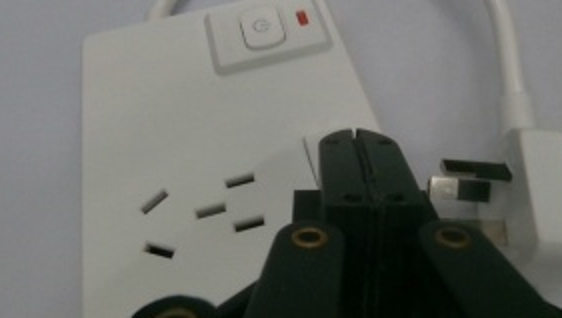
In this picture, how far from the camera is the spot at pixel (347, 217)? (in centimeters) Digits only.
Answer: 7.7
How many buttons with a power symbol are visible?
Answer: One button
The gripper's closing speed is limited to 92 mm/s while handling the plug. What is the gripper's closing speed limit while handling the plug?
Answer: 92 mm/s
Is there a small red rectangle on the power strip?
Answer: Yes, there is a small red rectangle near its top.
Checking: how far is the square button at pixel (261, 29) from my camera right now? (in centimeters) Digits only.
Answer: 14.2
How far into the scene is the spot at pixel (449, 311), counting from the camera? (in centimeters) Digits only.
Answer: 5.9
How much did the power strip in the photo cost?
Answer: The photo can't tell me what the power strip cost.
